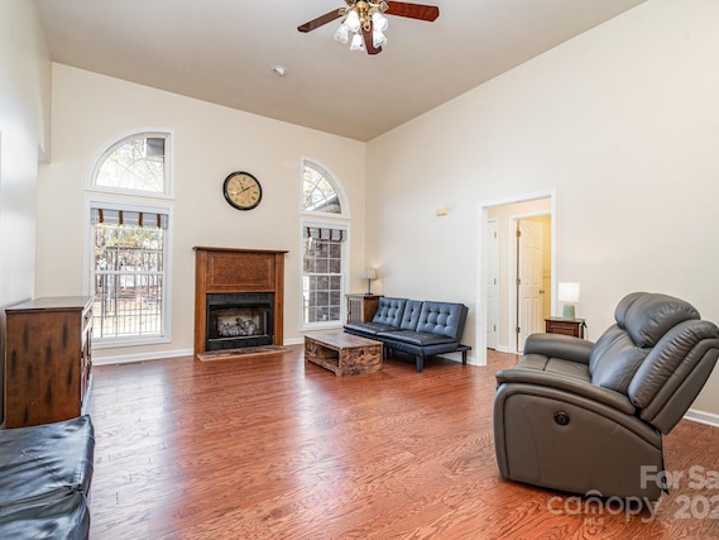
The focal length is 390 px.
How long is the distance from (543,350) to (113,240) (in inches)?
211

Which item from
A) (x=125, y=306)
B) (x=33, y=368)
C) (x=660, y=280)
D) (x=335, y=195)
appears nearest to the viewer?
(x=33, y=368)

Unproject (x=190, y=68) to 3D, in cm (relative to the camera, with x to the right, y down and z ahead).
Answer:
(-208, -247, 480)

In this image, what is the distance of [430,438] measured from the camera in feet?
9.20

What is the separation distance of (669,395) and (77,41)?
6018mm

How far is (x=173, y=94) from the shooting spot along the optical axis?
549 cm

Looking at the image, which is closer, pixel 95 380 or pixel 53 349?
pixel 53 349

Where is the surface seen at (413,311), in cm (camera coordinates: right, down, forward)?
(80, 61, 565)

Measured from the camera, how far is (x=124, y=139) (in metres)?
5.24

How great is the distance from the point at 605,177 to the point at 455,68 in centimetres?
217

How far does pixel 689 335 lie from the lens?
1756 millimetres

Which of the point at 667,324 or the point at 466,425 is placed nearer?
the point at 667,324

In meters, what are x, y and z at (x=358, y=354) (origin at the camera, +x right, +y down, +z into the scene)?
(-0.01, 1.01, 4.61)

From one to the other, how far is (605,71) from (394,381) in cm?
383

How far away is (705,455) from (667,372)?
135cm

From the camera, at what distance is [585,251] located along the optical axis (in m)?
3.90

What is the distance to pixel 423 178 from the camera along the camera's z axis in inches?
234

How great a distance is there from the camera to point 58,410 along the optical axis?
2.85 meters

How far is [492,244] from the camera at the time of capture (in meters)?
5.99

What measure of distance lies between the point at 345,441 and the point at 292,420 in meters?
0.59

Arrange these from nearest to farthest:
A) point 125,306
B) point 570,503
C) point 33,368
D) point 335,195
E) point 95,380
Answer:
point 570,503 → point 33,368 → point 95,380 → point 125,306 → point 335,195

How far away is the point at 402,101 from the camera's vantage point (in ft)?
18.3

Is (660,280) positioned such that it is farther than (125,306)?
No
